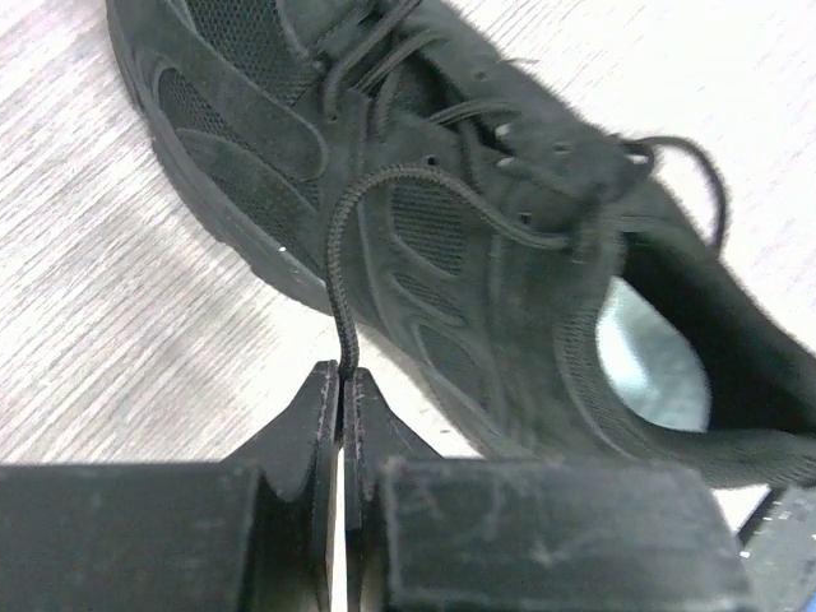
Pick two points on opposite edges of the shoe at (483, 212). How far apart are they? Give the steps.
True size ~ 9.0 cm
Endpoints: (405, 352), (551, 93)
Size in the image = sqrt((551 - 405)**2 + (352 - 93)**2) = 297 px
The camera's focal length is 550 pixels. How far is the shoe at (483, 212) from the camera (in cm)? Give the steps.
Distance = focal length * true size / size in the image = 550 * 9.0 / 297 = 16.7 cm
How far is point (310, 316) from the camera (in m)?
0.225
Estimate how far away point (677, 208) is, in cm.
15.9
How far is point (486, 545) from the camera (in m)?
0.031
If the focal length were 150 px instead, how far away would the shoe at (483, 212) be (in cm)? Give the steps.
Distance = focal length * true size / size in the image = 150 * 9.0 / 297 = 4.5 cm
